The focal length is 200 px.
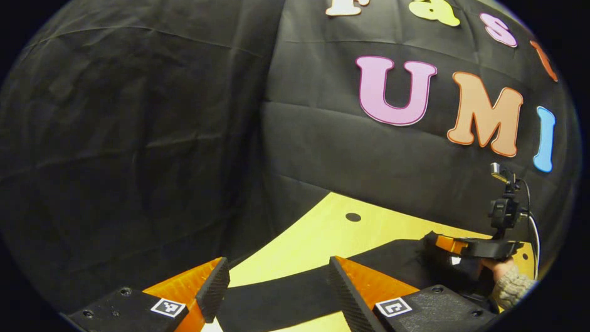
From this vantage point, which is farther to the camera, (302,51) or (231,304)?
(302,51)

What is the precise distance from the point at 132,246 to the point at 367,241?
643 mm

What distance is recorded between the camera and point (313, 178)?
84.0 centimetres

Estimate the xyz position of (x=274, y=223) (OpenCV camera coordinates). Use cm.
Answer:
(-10.5, 34.0, 99.6)

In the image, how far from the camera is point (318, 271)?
34.6 centimetres

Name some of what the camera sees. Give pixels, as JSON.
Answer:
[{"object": "knit sleeve", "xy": [510, 287]}]

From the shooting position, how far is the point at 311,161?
32.82 inches

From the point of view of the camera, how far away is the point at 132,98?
34.6 cm

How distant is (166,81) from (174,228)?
0.51m

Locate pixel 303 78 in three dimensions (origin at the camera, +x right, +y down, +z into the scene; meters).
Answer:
(0.044, -0.436, 0.792)

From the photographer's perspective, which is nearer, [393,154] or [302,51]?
[393,154]

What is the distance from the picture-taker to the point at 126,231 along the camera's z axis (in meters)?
0.36

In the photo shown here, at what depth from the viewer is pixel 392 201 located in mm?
683

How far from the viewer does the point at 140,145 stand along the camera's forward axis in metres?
0.39

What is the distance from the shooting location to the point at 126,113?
341 mm

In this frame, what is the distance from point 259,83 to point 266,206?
67.6 centimetres

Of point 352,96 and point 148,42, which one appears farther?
point 352,96

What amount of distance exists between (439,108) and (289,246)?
694 millimetres
